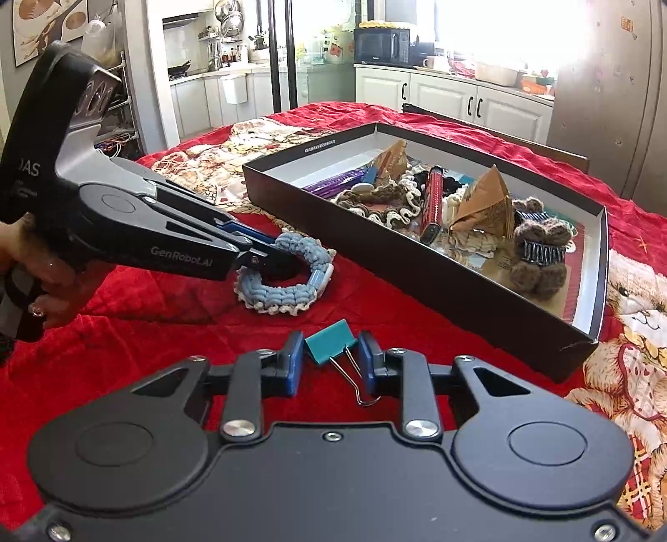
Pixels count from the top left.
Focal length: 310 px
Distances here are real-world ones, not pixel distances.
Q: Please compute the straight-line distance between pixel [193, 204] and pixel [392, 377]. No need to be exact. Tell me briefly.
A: Around 17 cm, point to point.
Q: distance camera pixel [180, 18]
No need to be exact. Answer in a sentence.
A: I'd estimate 251 cm.
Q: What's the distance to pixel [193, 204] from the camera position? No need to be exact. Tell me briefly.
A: Estimated at 20 cm.
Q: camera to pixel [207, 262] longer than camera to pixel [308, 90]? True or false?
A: false
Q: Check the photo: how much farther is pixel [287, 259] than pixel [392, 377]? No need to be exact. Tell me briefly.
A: Around 11 cm deeper.
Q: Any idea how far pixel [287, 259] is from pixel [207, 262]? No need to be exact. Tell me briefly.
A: 7 cm
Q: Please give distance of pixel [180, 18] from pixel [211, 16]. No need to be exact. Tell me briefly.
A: Around 41 cm.
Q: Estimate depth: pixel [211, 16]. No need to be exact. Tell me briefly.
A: 273 cm, roughly.
